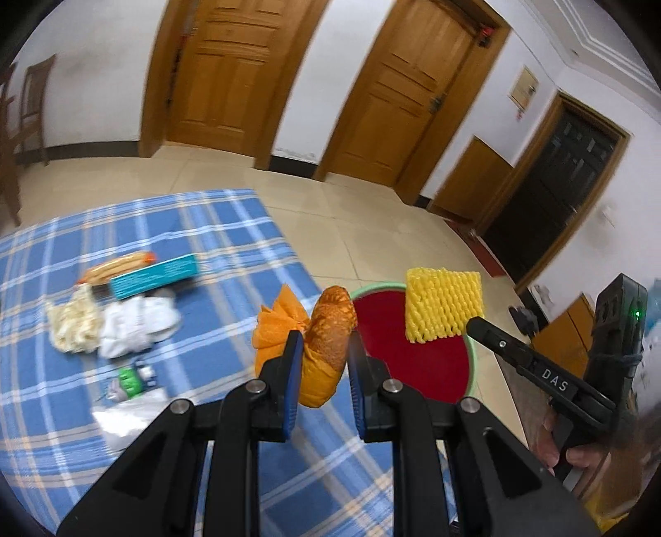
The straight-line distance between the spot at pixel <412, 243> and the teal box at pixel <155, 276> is 1.70 m.
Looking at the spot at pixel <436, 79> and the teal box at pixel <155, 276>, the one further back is the spot at pixel <436, 79>.
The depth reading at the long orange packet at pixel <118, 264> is 0.18 m.
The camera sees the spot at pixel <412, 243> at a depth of 1.70 m.
